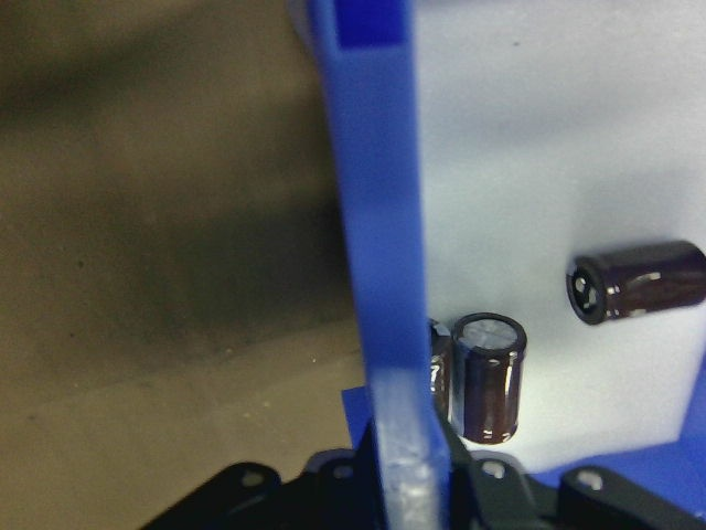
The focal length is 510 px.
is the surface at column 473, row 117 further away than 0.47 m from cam no
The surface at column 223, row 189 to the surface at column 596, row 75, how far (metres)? around 0.187 m
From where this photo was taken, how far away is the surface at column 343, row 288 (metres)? around 0.294 m
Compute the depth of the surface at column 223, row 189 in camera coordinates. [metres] around 0.245 m
